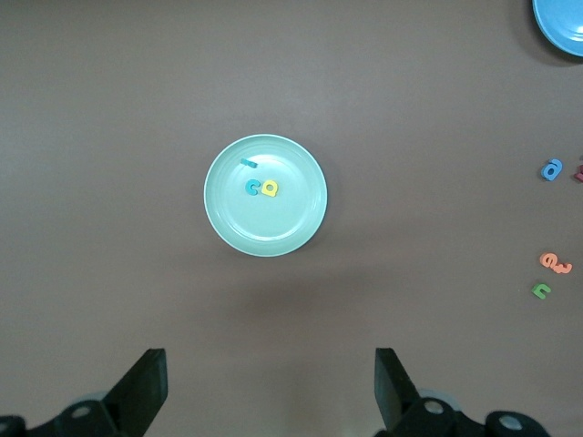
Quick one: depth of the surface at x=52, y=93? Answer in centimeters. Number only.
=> 56.3
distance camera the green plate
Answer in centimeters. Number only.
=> 58.7
